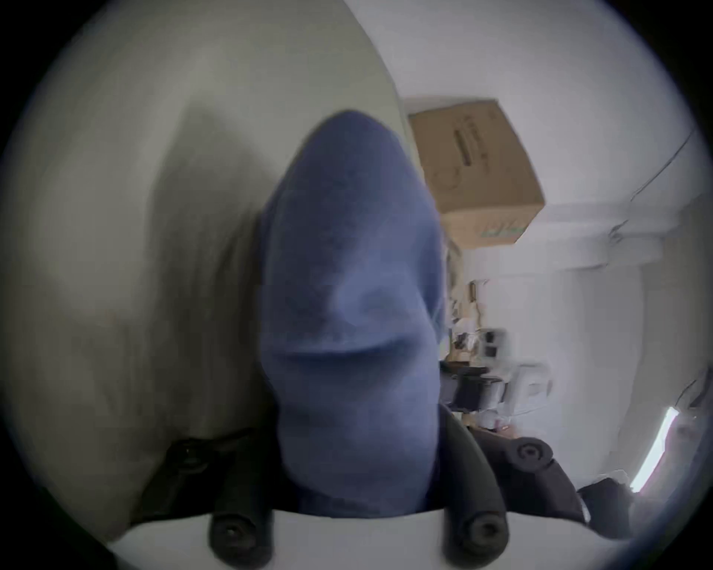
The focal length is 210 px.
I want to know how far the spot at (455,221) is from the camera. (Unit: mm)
775 mm

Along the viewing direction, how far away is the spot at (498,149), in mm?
602 mm

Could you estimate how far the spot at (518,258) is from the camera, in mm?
1743 mm

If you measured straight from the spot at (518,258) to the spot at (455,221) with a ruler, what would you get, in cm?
158.4 cm

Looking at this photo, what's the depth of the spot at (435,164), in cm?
73.3 cm

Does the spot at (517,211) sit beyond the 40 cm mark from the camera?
yes

